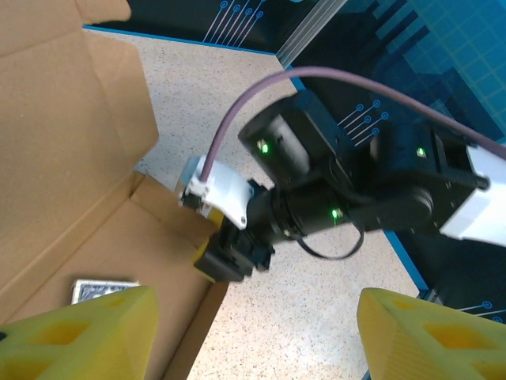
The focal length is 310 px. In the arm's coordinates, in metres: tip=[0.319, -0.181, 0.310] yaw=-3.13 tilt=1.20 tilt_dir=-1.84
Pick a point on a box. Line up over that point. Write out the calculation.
Box: pixel (83, 217)
Spot straight below the gripper: (78, 375)
Error right in the image ~ -0.048 m
Error up in the image ~ 0.127 m
Image right, in the arm's axes = (cos(yaw), sin(yaw)) = (cos(-3.13), sin(-3.13)) = (-1.000, -0.012)
Image up, in the arm's axes = (-sin(yaw), cos(yaw)) = (0.012, -1.000)
Move = error right * image right + error up * image up = -0.048 * (-1.000, -0.012) + 0.127 * (0.012, -1.000) = (0.050, -0.126) m
Target = tip + move = (0.319, -0.181) + (0.050, -0.126) = (0.369, -0.307) m
Distance to move = sqrt(0.050**2 + (-0.126)**2) = 0.136 m
Lined up before moving (within 0.02 m)? 0.136 >= 0.02, so no
